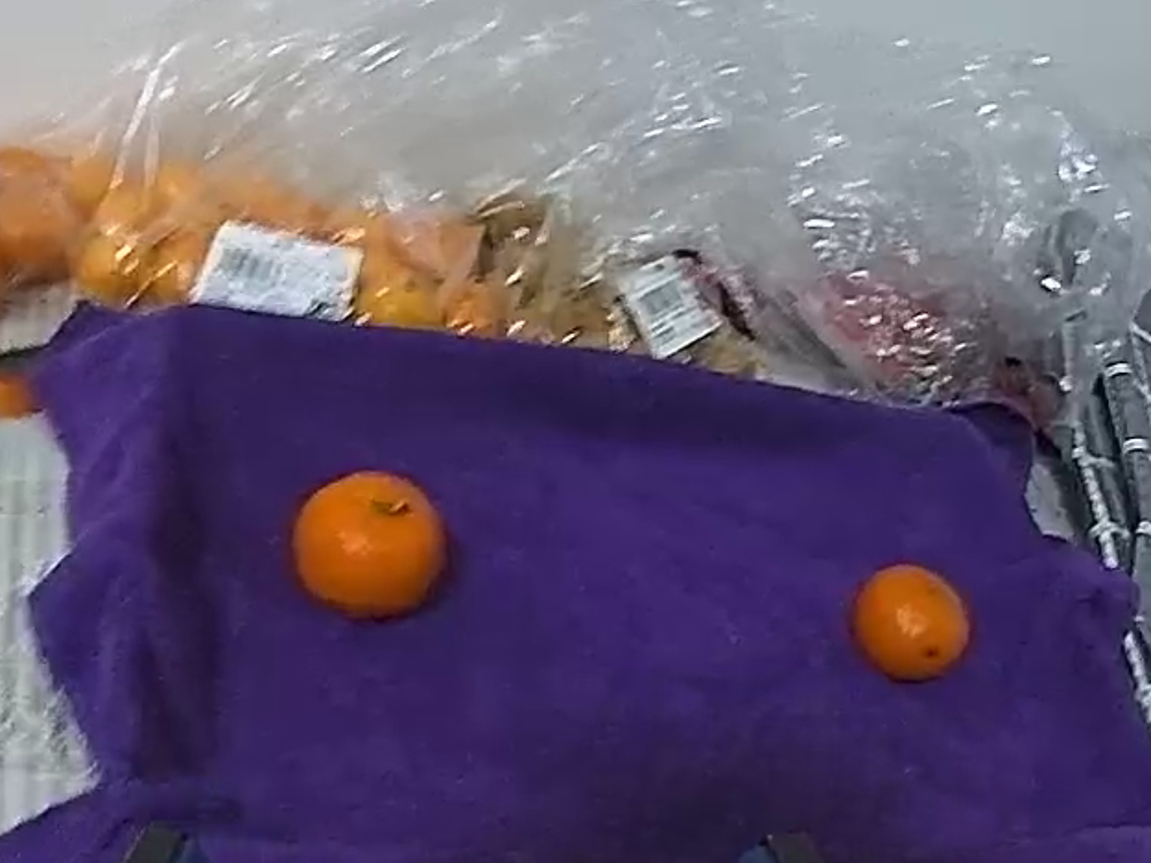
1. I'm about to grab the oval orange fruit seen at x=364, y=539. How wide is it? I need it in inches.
1.7 inches
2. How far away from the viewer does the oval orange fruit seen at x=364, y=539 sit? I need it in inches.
12.4 inches
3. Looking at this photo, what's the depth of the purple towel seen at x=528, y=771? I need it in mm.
311 millimeters
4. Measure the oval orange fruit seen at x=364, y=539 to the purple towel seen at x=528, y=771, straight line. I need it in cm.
7.9 centimeters
